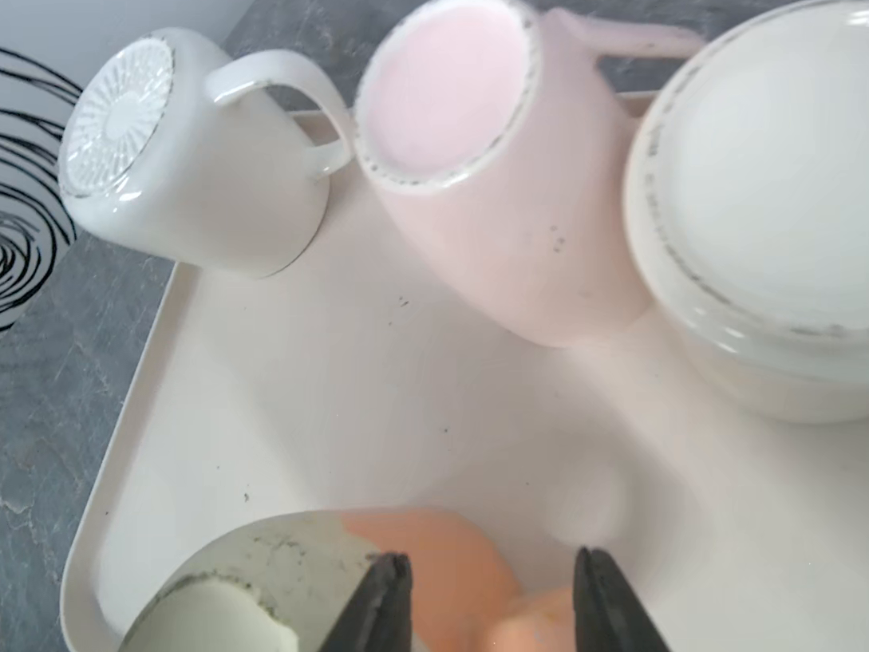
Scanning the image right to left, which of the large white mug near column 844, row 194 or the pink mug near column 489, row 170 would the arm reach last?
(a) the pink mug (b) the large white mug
a

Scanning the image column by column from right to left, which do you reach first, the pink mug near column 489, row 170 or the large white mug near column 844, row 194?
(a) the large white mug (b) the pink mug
a

